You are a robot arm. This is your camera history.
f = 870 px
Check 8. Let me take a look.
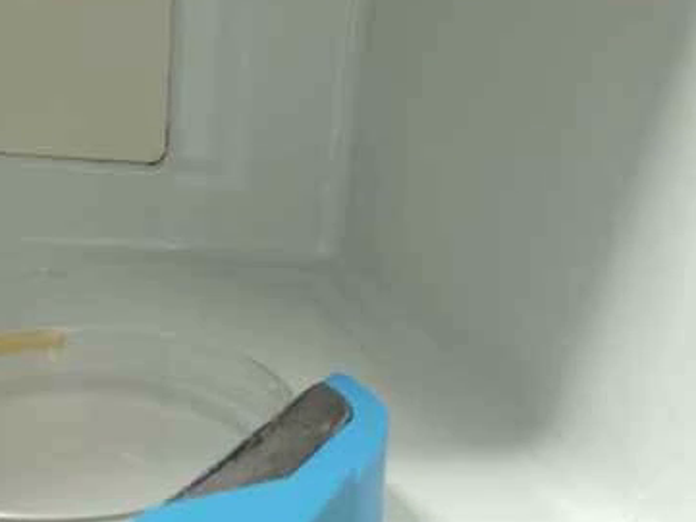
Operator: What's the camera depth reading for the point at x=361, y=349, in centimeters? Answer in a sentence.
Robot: The depth of the point at x=361, y=349 is 28.9 centimeters.
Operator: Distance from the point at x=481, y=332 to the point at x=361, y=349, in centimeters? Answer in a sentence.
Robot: The estimated distance from the point at x=481, y=332 to the point at x=361, y=349 is 4.2 centimeters.
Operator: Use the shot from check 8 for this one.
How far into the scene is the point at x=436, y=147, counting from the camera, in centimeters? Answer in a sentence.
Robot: From the lens, the point at x=436, y=147 is about 30.5 centimeters away.
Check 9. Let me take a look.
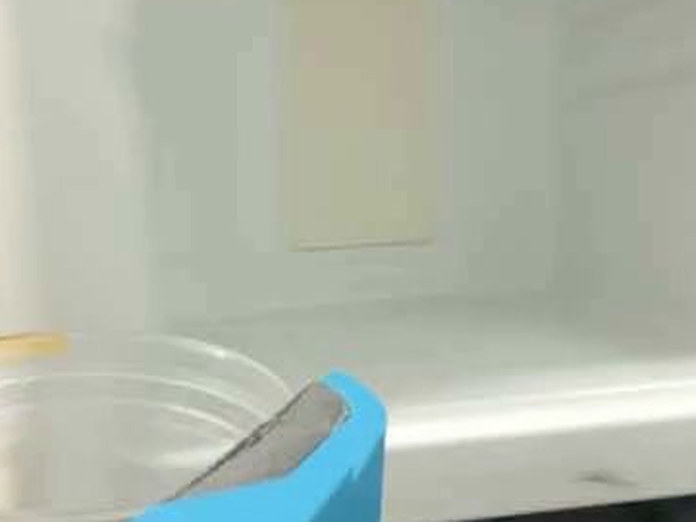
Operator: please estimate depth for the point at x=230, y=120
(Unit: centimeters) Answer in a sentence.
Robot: The scene depth at the point at x=230, y=120 is 54.4 centimeters.
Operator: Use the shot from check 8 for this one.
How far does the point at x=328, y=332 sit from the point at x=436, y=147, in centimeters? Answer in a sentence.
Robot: The distance of the point at x=436, y=147 from the point at x=328, y=332 is about 7.4 centimeters.
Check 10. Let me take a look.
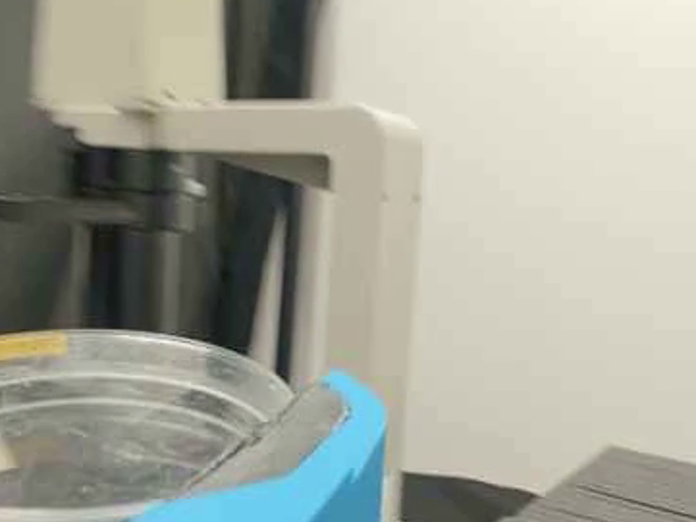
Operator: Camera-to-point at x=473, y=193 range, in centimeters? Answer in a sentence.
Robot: The image puts the point at x=473, y=193 at a depth of 116.2 centimeters.
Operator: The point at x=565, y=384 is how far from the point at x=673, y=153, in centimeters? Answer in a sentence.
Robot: The direct distance between the point at x=673, y=153 and the point at x=565, y=384 works out to 30.3 centimeters.
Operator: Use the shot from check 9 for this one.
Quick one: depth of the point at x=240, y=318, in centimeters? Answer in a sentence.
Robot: The distance between the camera and the point at x=240, y=318 comes out to 56.0 centimeters.
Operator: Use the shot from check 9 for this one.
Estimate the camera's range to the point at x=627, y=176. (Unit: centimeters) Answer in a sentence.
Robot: The distance between the lens and the point at x=627, y=176 is 50.4 centimeters.
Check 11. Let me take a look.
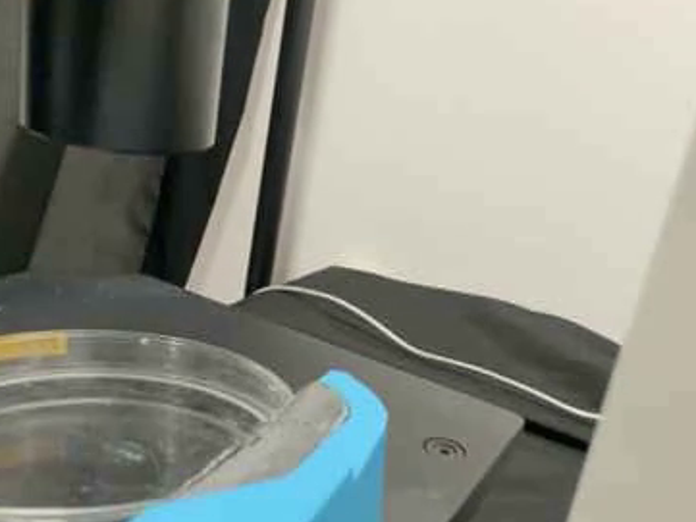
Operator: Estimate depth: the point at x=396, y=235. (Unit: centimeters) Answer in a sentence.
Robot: Judging by eye, the point at x=396, y=235 is 106.5 centimeters from the camera.
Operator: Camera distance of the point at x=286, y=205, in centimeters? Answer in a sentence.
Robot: The distance from the camera to the point at x=286, y=205 is 113.8 centimeters.
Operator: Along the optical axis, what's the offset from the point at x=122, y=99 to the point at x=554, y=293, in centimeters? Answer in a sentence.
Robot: The point at x=554, y=293 is farther from the camera than the point at x=122, y=99 by 78.2 centimeters.
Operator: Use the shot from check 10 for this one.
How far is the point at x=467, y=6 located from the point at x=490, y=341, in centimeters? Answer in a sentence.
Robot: The Euclidean distance from the point at x=467, y=6 to the point at x=490, y=341 measures 43.8 centimeters.
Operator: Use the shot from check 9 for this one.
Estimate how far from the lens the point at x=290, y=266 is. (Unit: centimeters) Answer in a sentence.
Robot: The estimated depth of the point at x=290, y=266 from the camera is 55.8 centimeters.
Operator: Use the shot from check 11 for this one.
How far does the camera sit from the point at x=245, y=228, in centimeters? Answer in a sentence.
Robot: The image puts the point at x=245, y=228 at a depth of 120.6 centimeters.
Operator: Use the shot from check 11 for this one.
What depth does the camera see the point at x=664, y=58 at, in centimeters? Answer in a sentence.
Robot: Judging by eye, the point at x=664, y=58 is 89.0 centimeters from the camera.
